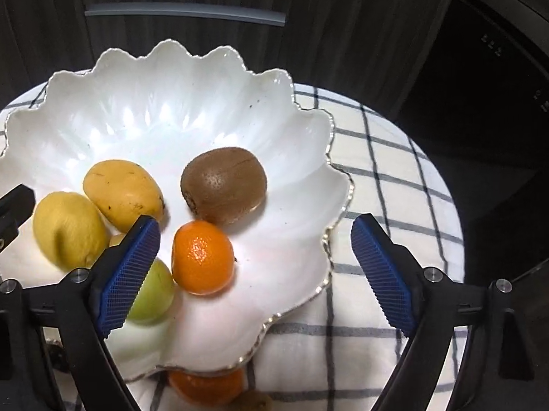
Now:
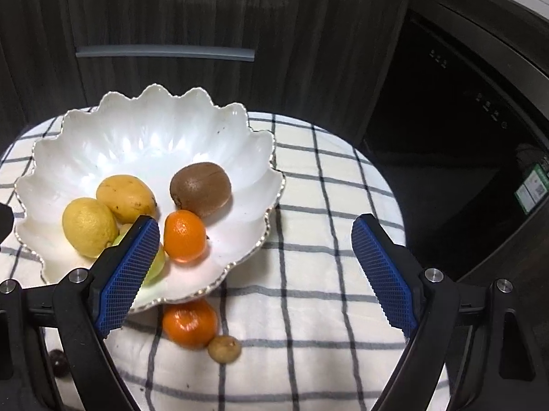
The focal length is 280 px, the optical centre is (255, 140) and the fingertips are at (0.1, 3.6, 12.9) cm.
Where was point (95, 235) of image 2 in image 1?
[70, 245]
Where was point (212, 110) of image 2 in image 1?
[244, 76]
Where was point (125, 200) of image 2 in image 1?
[121, 198]
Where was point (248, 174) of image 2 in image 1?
[292, 166]
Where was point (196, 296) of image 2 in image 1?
[227, 372]
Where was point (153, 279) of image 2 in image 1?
[157, 317]
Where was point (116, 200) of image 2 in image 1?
[108, 198]
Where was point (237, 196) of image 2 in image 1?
[275, 197]
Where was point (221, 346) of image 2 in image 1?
[248, 409]
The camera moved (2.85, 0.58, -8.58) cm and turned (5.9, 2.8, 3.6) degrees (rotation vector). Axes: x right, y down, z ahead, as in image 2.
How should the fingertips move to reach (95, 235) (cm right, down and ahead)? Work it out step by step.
Same point in image 1: (70, 245)
Lens distortion: too large to triangulate
Depth by eye ≈ 20.7 cm
Right of the camera ≈ -14.1 cm
Down from the camera ≈ 8.4 cm
From the fingertips = (right, down, depth) - fingertips = (-14.1, 8.4, 20.7) - (0.1, 3.6, 12.9) = (-14.2, 4.8, 7.8) cm
Between the fingers? no
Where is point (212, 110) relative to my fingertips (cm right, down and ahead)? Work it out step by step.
Same point in image 1: (244, 76)
Lens distortion: small
Without the rotation = (244, 76) rotated by (-5.9, -2.8, -3.6) degrees = (228, 107)
Parallax in x = 228 - 212 = 16 px
Pixels from centre = 228 - 255 = -27 px
Depth = (focal length × move right - pixels from centre × move ahead) / parallax = (280 × 2.85 - (-27) × (-8.58)) / 16 = (798 - 231.66) / 16 = 566.34 / 16 = 35.4 cm
Right of the camera = (x - centre x) × depth / focal length = (212 - 255) × 35.4 / 280 = -5.4 cm
Down from the camera = (y - centre y) × depth / focal length = (110 - 140) × 35.4 / 280 = -3.8 cm
From the fingertips = (right, down, depth) - fingertips = (-5.4, -3.8, 35.4) - (0.1, 3.6, 12.9) = (-5.5, -7.4, 22.5) cm
Between the fingers? no
